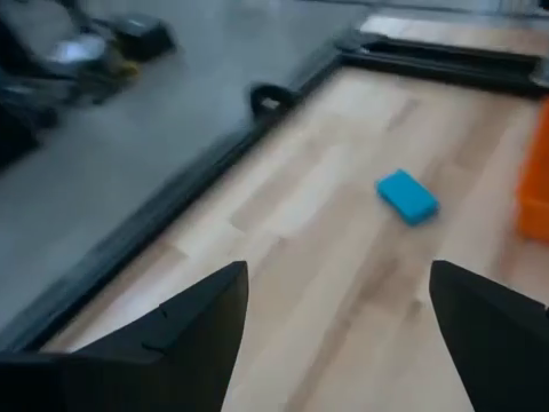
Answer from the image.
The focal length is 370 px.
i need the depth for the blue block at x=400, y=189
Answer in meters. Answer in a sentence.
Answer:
The blue block at x=400, y=189 sits 0.39 meters from the camera.
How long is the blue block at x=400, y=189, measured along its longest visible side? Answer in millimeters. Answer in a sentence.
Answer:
The estimated length of the blue block at x=400, y=189 is 63 millimeters.
